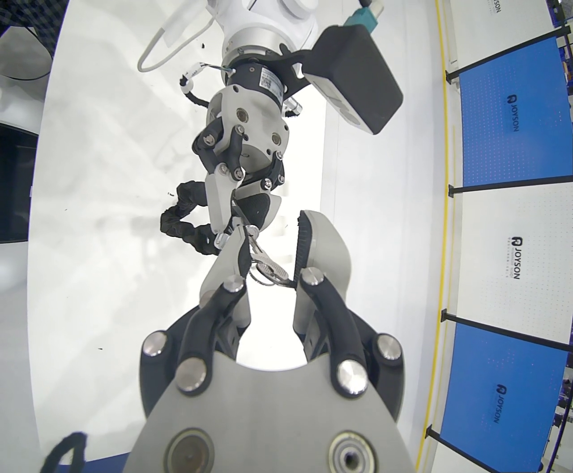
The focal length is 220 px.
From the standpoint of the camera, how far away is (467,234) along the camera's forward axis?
2652 millimetres

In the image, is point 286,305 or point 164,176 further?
point 286,305

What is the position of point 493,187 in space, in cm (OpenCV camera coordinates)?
(268.7, -54.0, 247.1)

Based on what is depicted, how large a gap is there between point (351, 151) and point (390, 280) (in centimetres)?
119.4

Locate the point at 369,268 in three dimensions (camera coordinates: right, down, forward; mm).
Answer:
(742, 318, 1747)

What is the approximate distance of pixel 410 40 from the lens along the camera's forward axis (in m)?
2.226

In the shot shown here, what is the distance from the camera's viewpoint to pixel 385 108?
0.455ft

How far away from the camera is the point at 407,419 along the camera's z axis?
6.931 ft

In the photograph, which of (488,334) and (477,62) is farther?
(477,62)

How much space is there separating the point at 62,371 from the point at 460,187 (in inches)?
152.97

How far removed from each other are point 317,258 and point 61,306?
0.465 metres

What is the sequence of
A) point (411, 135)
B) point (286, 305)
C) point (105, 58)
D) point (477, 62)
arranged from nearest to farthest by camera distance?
point (105, 58) → point (286, 305) → point (411, 135) → point (477, 62)

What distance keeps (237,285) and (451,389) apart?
12.269 feet

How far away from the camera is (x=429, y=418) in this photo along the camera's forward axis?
7.983 ft

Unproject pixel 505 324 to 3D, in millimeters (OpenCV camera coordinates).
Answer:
(2506, 1052, 2131)

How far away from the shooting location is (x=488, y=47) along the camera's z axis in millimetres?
2494

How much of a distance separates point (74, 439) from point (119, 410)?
0.091m

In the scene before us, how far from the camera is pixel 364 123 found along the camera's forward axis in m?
0.141

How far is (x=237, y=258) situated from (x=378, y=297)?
199.2cm

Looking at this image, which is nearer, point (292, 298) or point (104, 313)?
point (104, 313)

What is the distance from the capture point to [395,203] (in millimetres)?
1968

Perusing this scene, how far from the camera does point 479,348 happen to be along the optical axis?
2.288 meters

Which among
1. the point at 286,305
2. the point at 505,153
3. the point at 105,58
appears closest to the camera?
the point at 105,58
